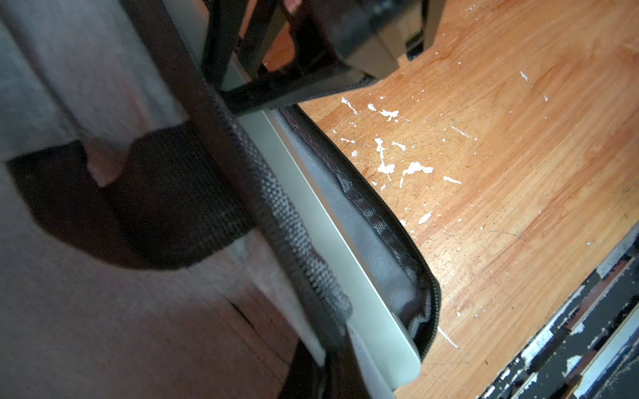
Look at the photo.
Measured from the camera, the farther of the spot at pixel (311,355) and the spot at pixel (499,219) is the spot at pixel (499,219).
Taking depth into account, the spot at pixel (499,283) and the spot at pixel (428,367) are 10 cm apart.
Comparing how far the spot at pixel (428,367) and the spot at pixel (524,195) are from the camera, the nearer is the spot at pixel (428,367).
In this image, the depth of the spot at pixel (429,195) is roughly 22 cm.
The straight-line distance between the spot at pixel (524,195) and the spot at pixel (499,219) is 4 cm.
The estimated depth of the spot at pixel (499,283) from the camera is 21 cm.
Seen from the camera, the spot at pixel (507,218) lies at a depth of 22 cm.
